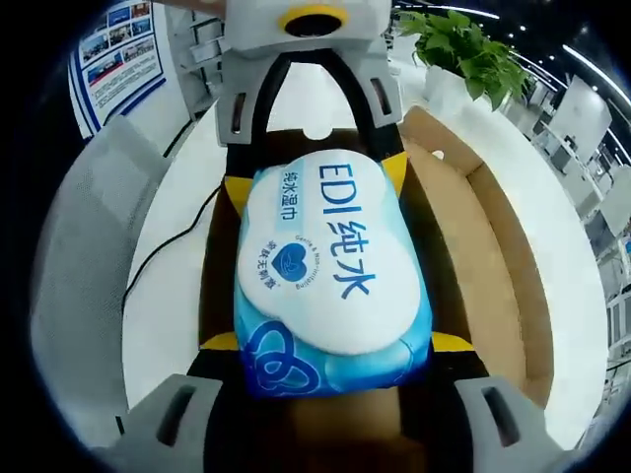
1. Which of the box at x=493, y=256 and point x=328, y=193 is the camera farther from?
the box at x=493, y=256
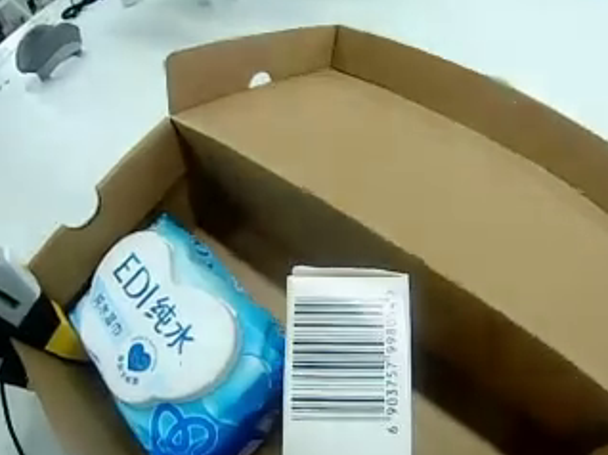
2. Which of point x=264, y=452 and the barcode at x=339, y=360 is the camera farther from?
point x=264, y=452
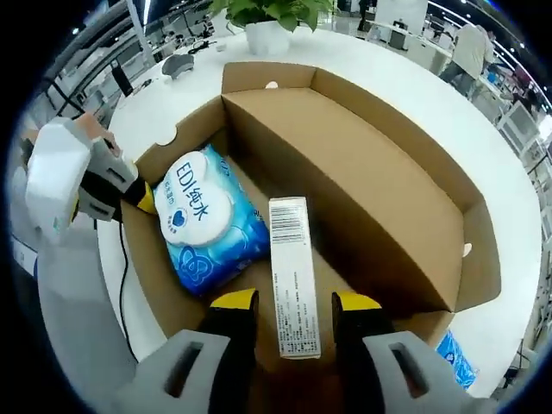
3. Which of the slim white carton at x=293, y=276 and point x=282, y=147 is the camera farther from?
point x=282, y=147
